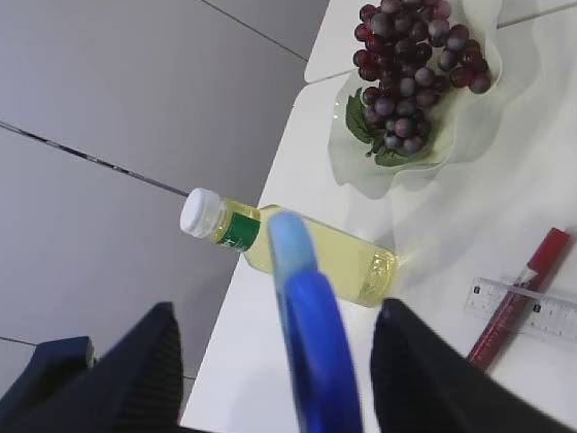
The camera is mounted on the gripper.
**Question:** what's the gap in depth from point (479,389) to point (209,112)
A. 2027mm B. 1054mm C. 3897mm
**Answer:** B. 1054mm

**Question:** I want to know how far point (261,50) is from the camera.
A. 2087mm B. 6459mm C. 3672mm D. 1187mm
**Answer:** D. 1187mm

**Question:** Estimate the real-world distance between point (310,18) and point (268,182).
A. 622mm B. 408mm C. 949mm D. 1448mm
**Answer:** A. 622mm

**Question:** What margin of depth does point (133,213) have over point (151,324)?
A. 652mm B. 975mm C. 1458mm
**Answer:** B. 975mm

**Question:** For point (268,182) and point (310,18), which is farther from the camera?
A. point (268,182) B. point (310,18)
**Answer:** B. point (310,18)

